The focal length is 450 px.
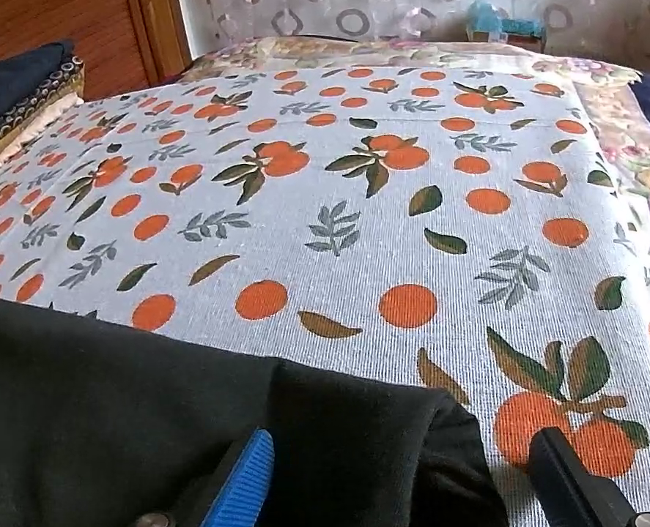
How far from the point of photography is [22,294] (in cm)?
20.1

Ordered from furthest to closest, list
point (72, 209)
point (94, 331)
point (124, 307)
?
point (72, 209) → point (124, 307) → point (94, 331)

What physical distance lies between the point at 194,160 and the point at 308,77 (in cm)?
13.8

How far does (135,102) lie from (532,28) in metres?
1.686

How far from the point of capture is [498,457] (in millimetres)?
107

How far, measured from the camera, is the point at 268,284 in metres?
0.172

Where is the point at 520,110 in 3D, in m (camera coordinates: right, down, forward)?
(0.117, -0.100, 0.253)

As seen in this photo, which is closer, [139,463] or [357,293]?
[139,463]

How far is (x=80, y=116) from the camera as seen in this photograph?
427mm

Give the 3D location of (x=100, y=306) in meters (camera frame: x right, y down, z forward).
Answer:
(-0.100, 0.016, 0.181)

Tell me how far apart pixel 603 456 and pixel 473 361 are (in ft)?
0.163

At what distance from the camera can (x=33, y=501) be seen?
10.0 centimetres

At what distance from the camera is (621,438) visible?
3.99 inches

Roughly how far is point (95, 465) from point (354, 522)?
3.02 inches

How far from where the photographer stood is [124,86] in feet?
3.950

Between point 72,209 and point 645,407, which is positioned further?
point 72,209

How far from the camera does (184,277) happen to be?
0.606ft

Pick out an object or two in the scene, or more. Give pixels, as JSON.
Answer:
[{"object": "black garment", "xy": [37, 405]}]
